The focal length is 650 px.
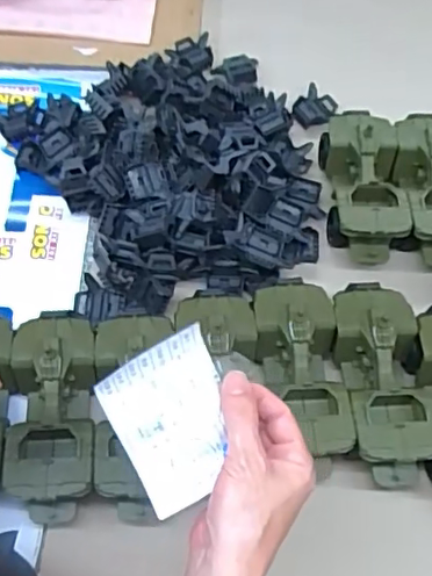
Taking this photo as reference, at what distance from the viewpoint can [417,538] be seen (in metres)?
0.623

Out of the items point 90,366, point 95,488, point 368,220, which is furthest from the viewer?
point 368,220

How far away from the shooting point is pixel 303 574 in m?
0.593

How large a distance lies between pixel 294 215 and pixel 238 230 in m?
0.082

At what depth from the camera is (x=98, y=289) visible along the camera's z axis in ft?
2.286

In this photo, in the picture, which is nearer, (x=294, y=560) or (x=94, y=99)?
(x=294, y=560)

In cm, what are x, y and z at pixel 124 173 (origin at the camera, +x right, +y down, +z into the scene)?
(-10.5, -13.1, 73.1)

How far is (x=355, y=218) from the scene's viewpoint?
2.305 feet

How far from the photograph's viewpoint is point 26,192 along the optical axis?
2.606 feet

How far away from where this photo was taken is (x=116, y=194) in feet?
2.371

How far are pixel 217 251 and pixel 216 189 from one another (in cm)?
7.7

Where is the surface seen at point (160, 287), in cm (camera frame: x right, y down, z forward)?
(-6.0, -0.2, 69.8)

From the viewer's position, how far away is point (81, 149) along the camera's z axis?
0.762 metres

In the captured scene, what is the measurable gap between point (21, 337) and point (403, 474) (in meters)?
0.385

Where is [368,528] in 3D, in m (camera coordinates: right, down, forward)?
(0.143, 0.226, 0.625)

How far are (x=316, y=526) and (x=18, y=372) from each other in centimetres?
31.7

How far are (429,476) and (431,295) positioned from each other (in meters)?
0.215

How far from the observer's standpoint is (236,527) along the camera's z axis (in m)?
0.361

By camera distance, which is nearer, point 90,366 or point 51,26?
point 90,366

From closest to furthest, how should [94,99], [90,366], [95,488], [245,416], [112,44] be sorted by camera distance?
[245,416] → [95,488] → [90,366] → [94,99] → [112,44]

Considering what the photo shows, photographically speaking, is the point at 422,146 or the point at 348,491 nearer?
the point at 348,491

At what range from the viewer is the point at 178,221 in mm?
696

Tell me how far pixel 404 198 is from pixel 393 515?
0.330m
